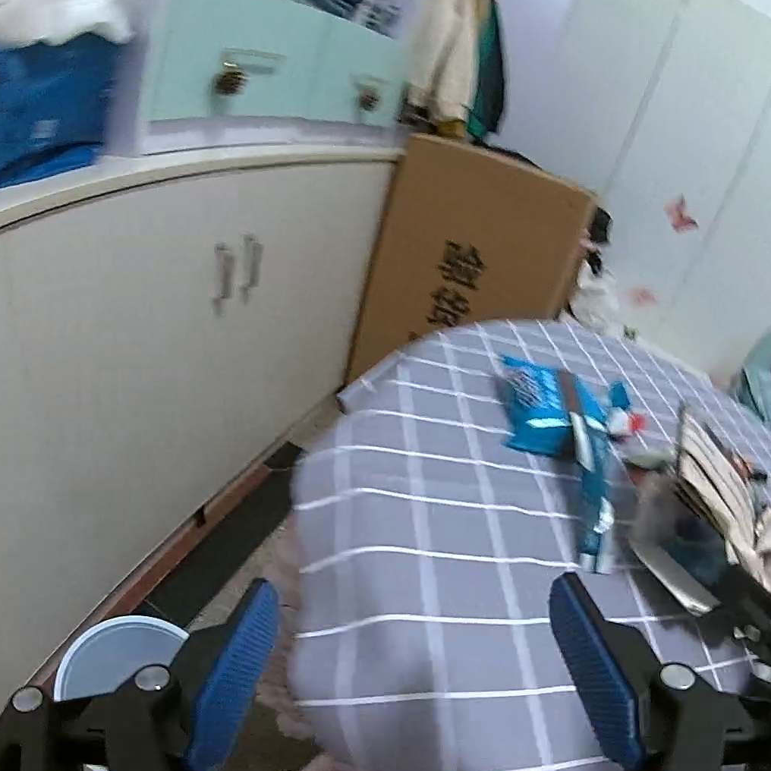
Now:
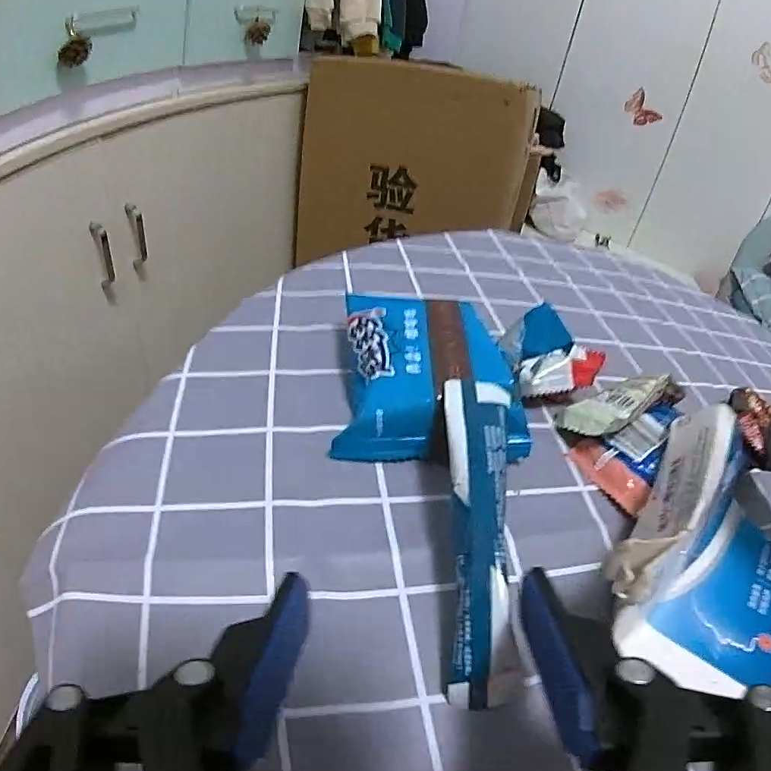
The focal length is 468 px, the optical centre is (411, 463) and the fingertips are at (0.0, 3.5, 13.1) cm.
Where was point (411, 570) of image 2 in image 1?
[555, 506]
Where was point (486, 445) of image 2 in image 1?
[597, 446]
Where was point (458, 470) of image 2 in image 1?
[584, 457]
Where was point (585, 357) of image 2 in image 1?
[632, 416]
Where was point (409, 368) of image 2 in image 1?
[552, 404]
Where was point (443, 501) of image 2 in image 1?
[567, 478]
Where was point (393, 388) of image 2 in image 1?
[544, 413]
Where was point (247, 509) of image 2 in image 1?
[464, 463]
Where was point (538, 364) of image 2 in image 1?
[613, 417]
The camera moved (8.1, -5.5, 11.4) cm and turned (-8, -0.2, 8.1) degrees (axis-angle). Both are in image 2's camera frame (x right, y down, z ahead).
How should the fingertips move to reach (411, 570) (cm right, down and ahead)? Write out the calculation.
Match in image 1: (555, 506)
Lens distortion: small
Corrected for the turn = (555, 506) rotated by (8, 0.2, -8.1) degrees = (557, 420)
Shift in y = 420 - 570 = -150 px
Pixels from centre = 420 - 463 = -43 px
Depth = (focal length × move down - pixels from centre × move ahead) / shift = (468 × (-5.5) - (-43) × 11.4) / (-150) = (-2574 - (-490.2)) / (-150) = -2083.8 / (-150) = 13.9 cm
Right of the camera = (x - centre x) × depth / focal length = (411 - 411) × 13.9 / 468 = 0.0 cm
Down from the camera = (y - centre y) × depth / focal length = (570 - 463) × 13.9 / 468 = 3.2 cm
Offset = (right, down, depth) - fingertips = (0.0, 3.2, 13.9) - (0.0, 3.5, 13.1) = (0.0, -0.3, 0.8) cm
Is that point where the fingertips would close? maybe
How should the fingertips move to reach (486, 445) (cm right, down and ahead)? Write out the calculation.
Match in image 1: (597, 446)
Lens distortion: too large to triangulate
Depth by eye ≈ 13.9 cm
Right of the camera = (x - centre x) × depth / focal length = (486 - 411) × 13.9 / 468 = 2.2 cm
Down from the camera = (y - centre y) × depth / focal length = (445 - 463) × 13.9 / 468 = -0.5 cm
Offset = (right, down, depth) - fingertips = (2.2, -0.5, 13.9) - (0.0, 3.5, 13.1) = (2.2, -4.0, 0.8) cm
Is that point where the fingertips would close? no
